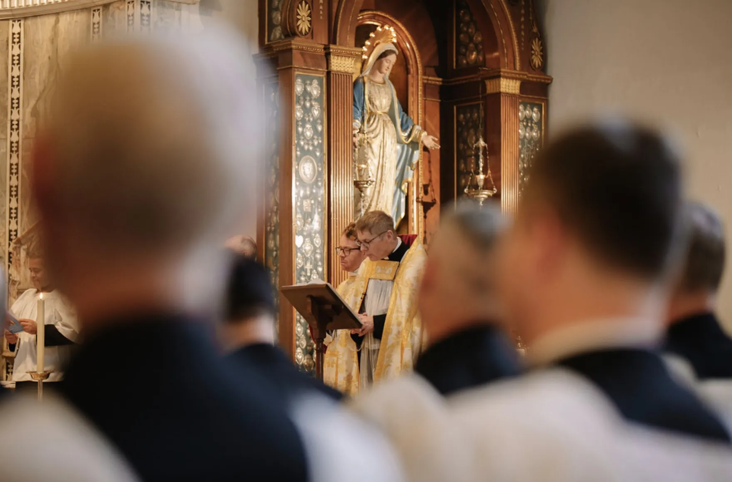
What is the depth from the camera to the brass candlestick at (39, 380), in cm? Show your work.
Edges: (39, 369), (39, 400)
True size across the view ≈ 16.4 cm
Apparent size = 400 - 369 = 31 px
Focal length ≈ 970 px
Depth = focal length × true size / apparent size = 970 × 16.4 / 31 = 513.2 cm
